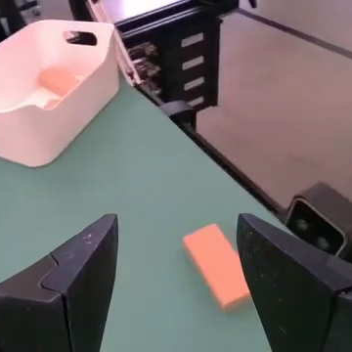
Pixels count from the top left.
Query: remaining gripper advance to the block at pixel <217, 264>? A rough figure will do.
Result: Looks like 10 cm.
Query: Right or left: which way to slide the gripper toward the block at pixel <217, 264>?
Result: Hmm, right.
